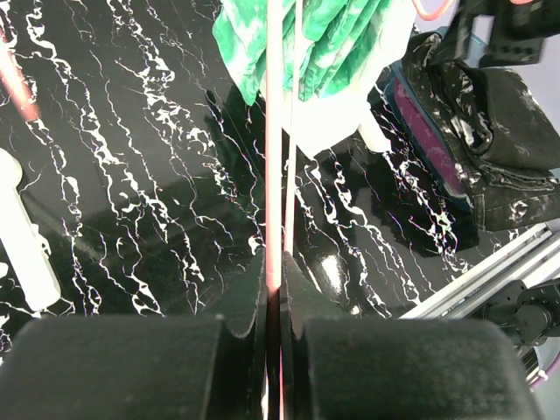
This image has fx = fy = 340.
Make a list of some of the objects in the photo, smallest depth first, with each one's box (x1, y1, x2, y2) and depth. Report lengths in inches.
1. white plastic handle: [0, 149, 60, 312]; 15.0 in
2. white plastic handle: [358, 102, 391, 153]; 23.2 in

